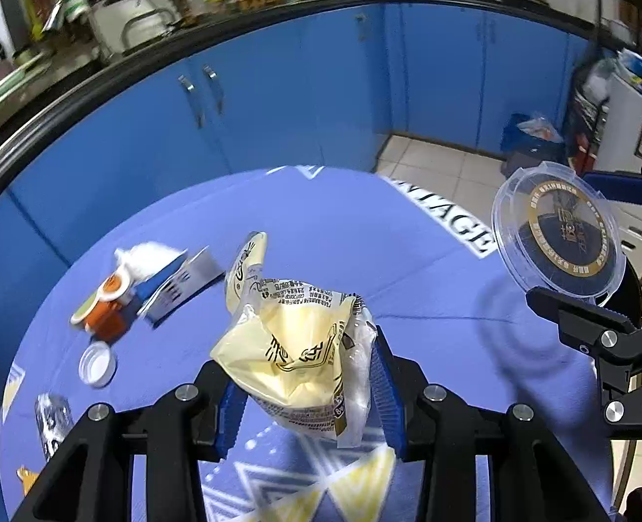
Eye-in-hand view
The range from the camera to the spot at (351, 367) is 4 inches.
Between the spot at (321, 62) and the spot at (100, 377), the greater distance from the camera belongs to the spot at (321, 62).
From where the picture was taken, the spot at (389, 389) is about 3 inches away.
The actual distance between the spot at (100, 377) and the spot at (531, 284) is close to 12 inches.
